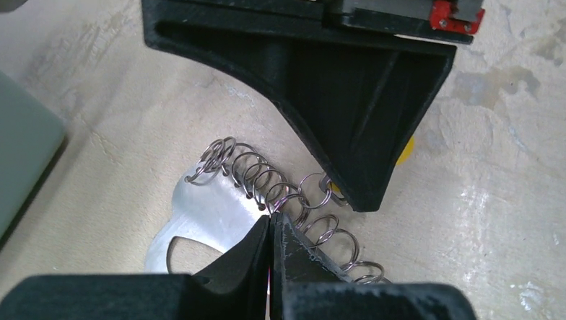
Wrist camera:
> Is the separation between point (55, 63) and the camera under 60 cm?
Yes.
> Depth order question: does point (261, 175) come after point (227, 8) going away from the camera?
Yes.
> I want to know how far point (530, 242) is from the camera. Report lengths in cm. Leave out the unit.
14.4
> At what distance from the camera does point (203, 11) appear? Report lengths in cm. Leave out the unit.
8.1
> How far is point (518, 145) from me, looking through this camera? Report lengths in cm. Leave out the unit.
16.5
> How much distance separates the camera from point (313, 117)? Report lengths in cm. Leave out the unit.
11.5
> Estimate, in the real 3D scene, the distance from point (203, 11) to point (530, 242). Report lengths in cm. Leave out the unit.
17.3
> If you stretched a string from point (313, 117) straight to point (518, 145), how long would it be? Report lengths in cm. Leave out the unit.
12.9
